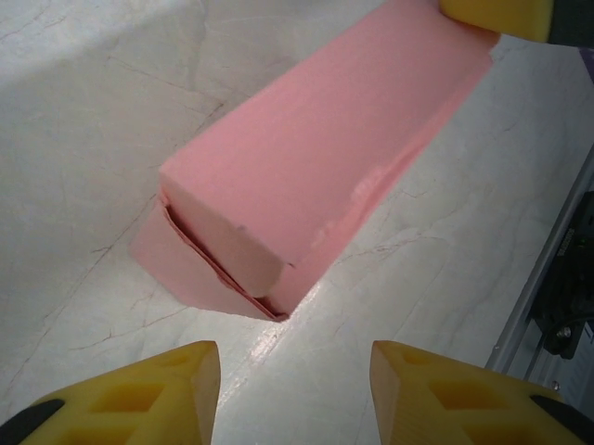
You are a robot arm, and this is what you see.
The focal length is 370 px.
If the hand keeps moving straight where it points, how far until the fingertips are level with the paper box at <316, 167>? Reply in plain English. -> In the pointing direction, the distance still to close between the jaws and the paper box at <316, 167> is 2.0 centimeters.
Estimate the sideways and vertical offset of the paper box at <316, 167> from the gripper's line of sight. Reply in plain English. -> Lining up the fingers on the paper box at <316, 167> means moving them 0.5 centimeters to the right and 4.5 centimeters up.
